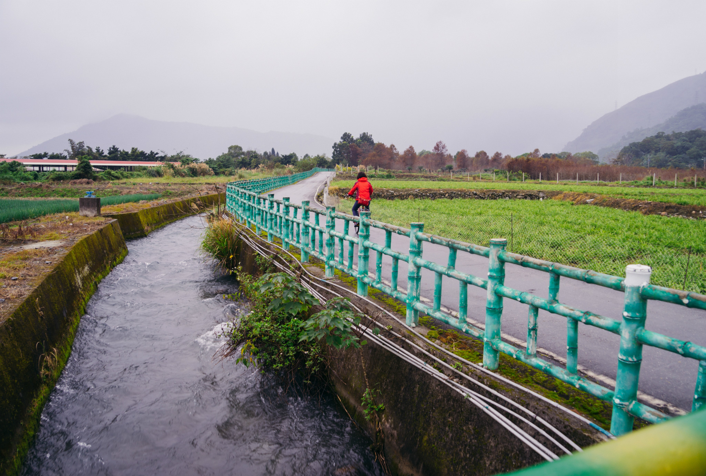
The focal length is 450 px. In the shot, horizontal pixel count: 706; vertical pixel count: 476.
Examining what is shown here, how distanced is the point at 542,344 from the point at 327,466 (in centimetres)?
251

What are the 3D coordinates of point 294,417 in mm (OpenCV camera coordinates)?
(-673, 2076, 5195)

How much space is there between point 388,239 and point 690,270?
626 cm

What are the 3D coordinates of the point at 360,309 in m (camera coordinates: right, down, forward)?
(0.08, 0.82, 5.16)

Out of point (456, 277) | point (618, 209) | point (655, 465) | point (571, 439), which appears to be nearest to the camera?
point (655, 465)

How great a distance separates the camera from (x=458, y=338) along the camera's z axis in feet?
13.8

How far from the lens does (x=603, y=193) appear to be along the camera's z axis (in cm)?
2748

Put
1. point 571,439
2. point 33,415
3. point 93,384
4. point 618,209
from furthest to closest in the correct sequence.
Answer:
point 618,209, point 93,384, point 33,415, point 571,439

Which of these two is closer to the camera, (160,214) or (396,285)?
(396,285)

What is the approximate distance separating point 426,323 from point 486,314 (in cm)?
133

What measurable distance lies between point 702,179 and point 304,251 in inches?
1819

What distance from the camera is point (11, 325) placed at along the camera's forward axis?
4.91 metres

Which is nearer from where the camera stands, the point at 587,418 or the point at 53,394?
the point at 587,418

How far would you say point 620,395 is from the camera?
254 cm

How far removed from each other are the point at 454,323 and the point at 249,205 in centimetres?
972

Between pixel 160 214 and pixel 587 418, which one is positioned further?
pixel 160 214

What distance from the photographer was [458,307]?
5.92 meters

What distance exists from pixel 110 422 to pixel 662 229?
1418 cm

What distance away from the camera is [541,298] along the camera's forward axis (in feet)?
9.74

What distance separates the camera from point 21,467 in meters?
4.31

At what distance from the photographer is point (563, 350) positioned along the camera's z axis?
4.48 m

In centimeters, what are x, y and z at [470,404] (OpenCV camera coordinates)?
(87, 123, 331)

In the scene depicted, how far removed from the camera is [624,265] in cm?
845
